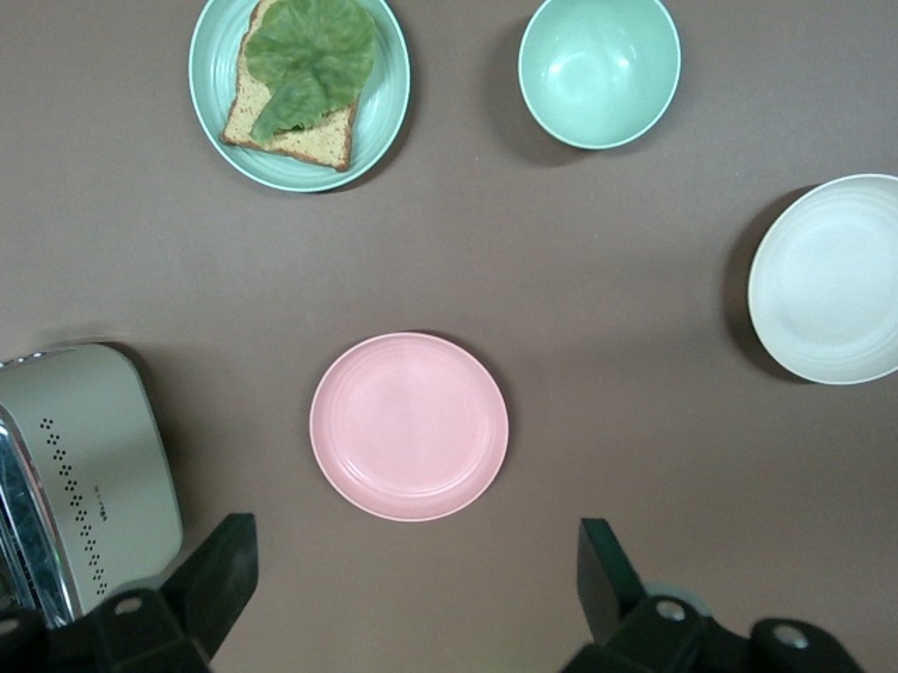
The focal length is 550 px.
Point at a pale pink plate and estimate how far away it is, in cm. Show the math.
Location: (409, 425)
Opposite edges: (309, 426), (508, 426)
Apparent span = 508 - 309 = 199 px
Real span ~ 20.0 cm
Distance = focal length * real span / apparent span = 550 * 20.0 / 199 = 55.3 cm
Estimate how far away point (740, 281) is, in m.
0.53
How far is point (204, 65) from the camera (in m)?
0.49
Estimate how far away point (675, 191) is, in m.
0.52
